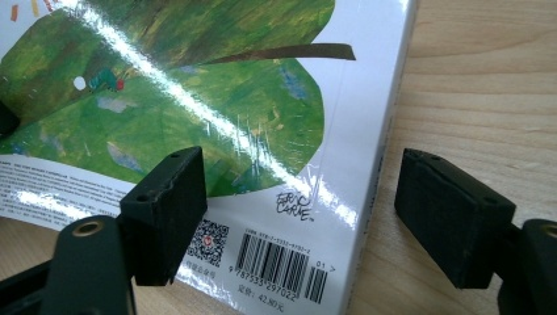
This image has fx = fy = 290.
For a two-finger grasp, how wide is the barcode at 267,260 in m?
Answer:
0.011m
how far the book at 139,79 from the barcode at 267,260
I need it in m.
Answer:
0.087m
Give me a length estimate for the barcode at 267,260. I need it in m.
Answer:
0.020m
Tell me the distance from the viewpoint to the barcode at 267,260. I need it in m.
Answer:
0.085m
